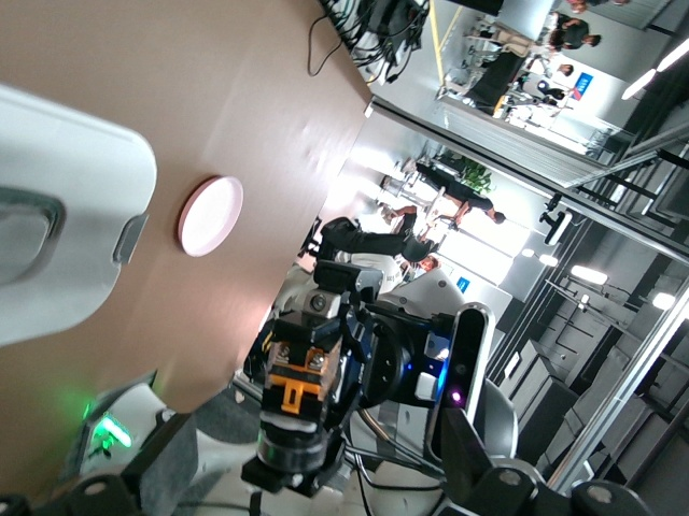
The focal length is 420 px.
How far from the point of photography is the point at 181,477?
0.14 m

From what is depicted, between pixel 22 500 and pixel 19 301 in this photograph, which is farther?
pixel 19 301

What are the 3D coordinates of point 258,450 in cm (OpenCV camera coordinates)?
(-4.9, 10.4, 22.8)

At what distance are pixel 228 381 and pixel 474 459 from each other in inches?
65.56

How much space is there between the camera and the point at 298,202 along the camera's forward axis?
1354 millimetres

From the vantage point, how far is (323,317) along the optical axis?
0.765ft

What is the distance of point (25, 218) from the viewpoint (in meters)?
0.36

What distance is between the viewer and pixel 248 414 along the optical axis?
165.7cm

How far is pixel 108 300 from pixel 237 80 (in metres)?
0.47

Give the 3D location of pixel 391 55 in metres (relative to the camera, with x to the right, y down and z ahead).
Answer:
(0.140, -0.673, 1.345)

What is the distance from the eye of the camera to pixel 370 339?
273mm

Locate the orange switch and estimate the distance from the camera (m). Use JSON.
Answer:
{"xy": [296, 391], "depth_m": 0.214}

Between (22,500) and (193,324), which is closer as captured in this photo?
(22,500)

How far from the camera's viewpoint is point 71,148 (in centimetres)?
37.5

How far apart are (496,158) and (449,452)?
1.38 metres

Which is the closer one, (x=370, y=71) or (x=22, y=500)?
(x=22, y=500)

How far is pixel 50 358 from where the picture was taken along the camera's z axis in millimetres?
695

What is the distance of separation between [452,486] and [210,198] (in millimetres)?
829
